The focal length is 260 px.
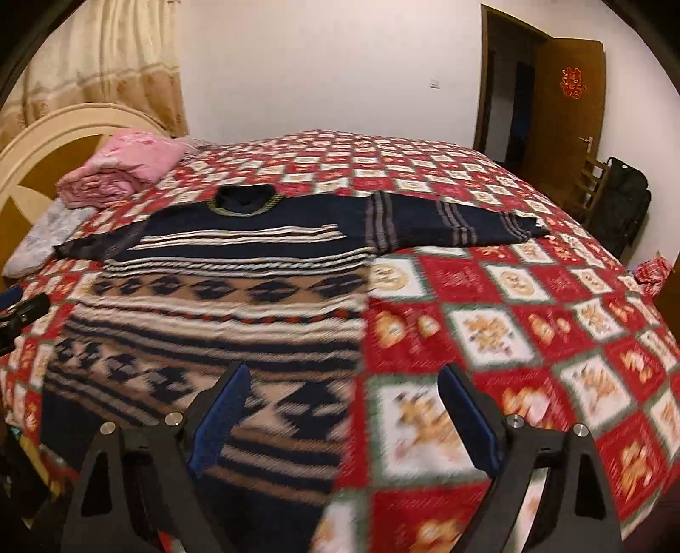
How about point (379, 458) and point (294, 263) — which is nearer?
point (379, 458)

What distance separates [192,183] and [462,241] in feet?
2.560

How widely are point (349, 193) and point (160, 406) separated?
0.496 m

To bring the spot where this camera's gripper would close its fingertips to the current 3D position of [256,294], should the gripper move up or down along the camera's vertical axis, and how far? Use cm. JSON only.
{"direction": "up", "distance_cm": 3.4}

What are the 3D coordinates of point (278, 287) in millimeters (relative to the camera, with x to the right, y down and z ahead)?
(-75, -6, 301)

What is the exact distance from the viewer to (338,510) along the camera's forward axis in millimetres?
136

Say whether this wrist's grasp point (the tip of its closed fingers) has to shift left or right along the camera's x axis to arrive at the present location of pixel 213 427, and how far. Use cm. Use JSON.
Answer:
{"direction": "left", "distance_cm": 4.4}

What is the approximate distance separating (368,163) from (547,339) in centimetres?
68.6

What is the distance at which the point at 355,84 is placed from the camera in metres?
1.562

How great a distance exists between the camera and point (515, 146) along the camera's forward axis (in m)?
2.738

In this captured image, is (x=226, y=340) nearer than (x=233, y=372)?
No

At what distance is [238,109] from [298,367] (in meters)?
2.090

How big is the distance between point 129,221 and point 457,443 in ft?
2.629

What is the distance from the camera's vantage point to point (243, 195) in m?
0.496

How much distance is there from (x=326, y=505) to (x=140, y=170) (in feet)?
3.555

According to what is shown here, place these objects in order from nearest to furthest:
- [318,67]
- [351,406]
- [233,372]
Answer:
1. [233,372]
2. [351,406]
3. [318,67]

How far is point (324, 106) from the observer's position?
1663mm

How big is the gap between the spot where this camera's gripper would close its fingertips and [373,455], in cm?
9.4

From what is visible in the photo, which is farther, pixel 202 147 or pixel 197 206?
pixel 202 147

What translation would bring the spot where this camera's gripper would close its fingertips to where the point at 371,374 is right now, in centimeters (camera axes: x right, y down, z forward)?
(2.4, 3.4, 8.9)

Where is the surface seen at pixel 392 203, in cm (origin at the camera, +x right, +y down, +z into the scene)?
(9.0, -15.8, 44.3)

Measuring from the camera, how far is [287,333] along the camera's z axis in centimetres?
24.9

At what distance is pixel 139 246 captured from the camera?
0.382 meters

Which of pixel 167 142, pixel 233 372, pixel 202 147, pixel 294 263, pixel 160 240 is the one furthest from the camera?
pixel 202 147

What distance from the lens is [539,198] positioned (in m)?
0.629

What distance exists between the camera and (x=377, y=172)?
0.646 metres

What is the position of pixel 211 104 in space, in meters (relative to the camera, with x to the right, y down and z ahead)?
(-0.990, -1.425, 1.412)
